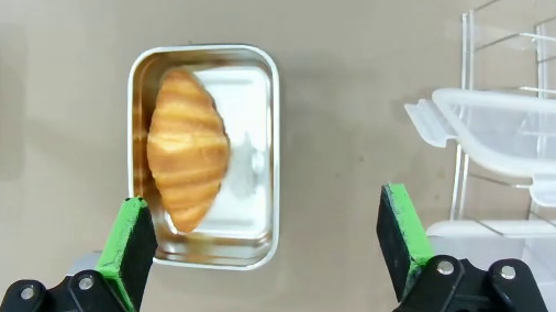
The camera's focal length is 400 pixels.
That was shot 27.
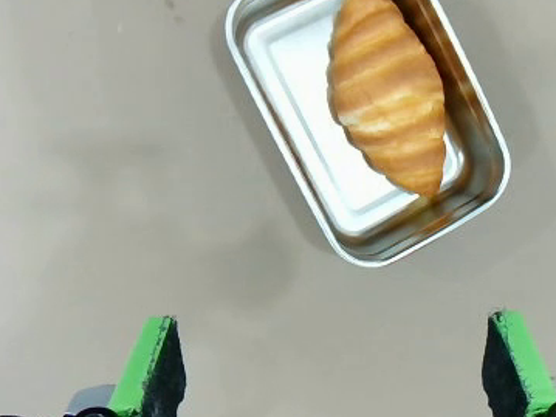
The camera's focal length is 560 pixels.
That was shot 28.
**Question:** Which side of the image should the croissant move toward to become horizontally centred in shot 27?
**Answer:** Right.

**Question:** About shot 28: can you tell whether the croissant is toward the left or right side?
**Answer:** Right.

